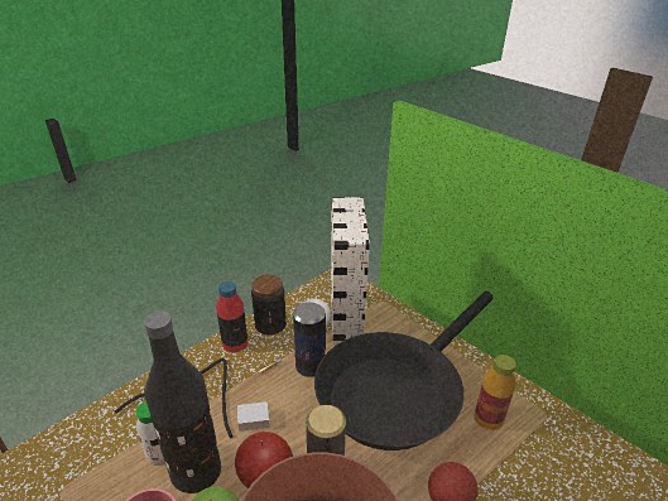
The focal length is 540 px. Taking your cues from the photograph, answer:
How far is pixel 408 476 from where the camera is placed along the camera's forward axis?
2.556 ft

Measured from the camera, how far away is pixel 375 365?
95.4 centimetres

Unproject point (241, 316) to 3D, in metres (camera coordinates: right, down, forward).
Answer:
(-0.164, 0.119, 0.950)

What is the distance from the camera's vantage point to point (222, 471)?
0.78 meters

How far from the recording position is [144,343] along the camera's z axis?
90.65 inches

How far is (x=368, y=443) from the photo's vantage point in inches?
31.00

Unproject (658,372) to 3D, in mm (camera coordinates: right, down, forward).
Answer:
(551, 211, 930)

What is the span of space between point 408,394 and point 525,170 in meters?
0.44

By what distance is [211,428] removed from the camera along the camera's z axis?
28.26 inches

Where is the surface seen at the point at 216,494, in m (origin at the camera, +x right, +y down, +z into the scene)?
(-0.153, 0.318, 0.679)

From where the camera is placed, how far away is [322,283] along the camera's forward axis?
1157mm

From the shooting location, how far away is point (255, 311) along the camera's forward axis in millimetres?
994

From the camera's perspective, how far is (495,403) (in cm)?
81.4
